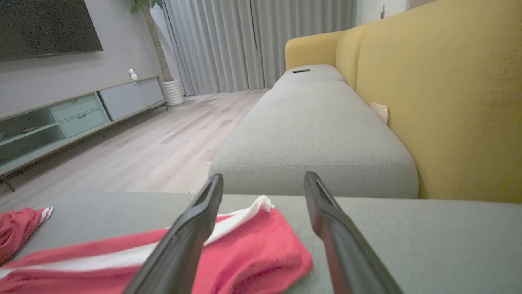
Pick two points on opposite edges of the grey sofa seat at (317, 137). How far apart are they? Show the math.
True size ~ 50.1 cm
Endpoints: (230, 135), (399, 140)
Size in the image = sqrt((399 - 230)**2 + (140 - 135)**2) = 169 px
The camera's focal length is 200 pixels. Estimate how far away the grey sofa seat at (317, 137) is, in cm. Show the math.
Distance = focal length * true size / size in the image = 200 * 50.1 / 169 = 59.3 cm
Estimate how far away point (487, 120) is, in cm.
32.6
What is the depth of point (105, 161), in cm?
157.7
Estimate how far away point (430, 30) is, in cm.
46.6
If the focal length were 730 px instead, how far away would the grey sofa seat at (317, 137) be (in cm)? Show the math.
Distance = focal length * true size / size in the image = 730 * 50.1 / 169 = 216.4 cm
